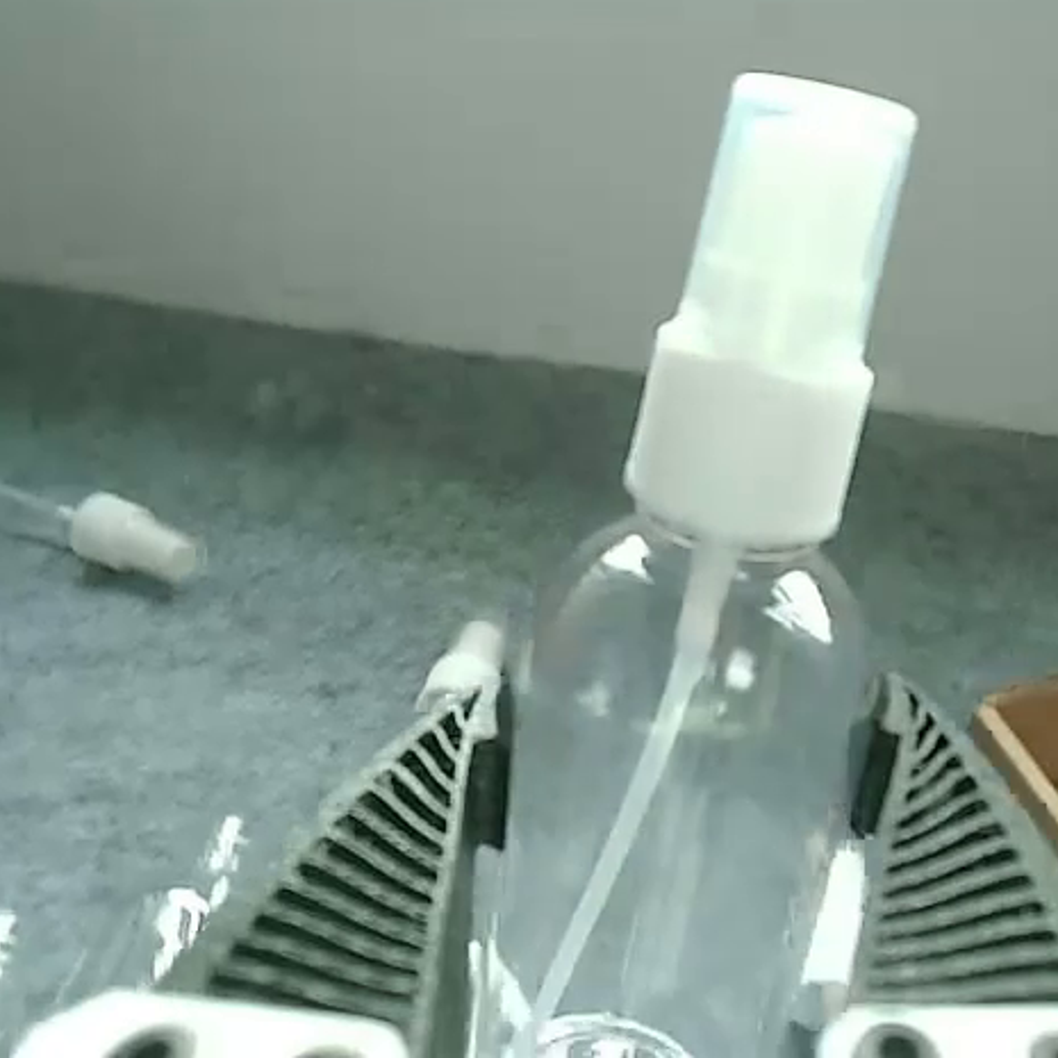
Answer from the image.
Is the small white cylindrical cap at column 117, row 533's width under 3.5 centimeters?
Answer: yes
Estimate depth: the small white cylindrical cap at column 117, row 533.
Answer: 0.353 meters
